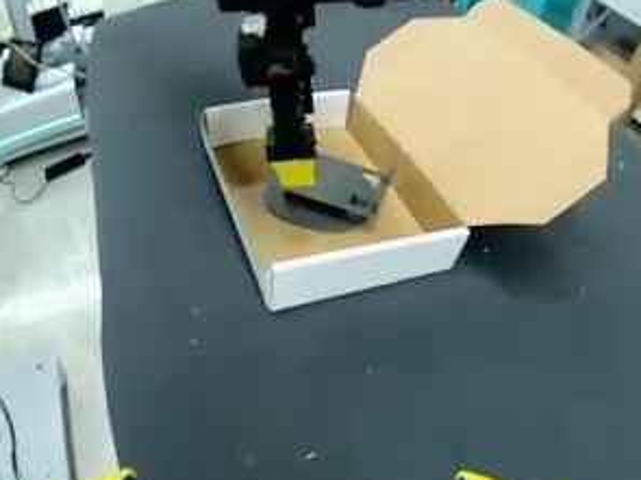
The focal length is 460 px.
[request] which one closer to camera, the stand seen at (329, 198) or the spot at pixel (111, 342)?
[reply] The spot at pixel (111, 342), it seems.
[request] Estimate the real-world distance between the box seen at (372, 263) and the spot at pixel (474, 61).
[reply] Roughly 21.5 cm in a straight line.
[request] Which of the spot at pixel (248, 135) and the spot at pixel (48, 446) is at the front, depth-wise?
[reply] the spot at pixel (248, 135)
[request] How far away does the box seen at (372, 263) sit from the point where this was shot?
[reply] 29.3 cm or so.
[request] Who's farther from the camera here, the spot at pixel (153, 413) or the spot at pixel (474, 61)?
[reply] The farther one is the spot at pixel (474, 61).
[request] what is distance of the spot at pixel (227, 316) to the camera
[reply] About 28.7 cm from the camera.
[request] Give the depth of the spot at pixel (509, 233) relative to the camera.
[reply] Close to 36.7 cm.
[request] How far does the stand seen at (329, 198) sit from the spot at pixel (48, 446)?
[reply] approx 87.2 cm
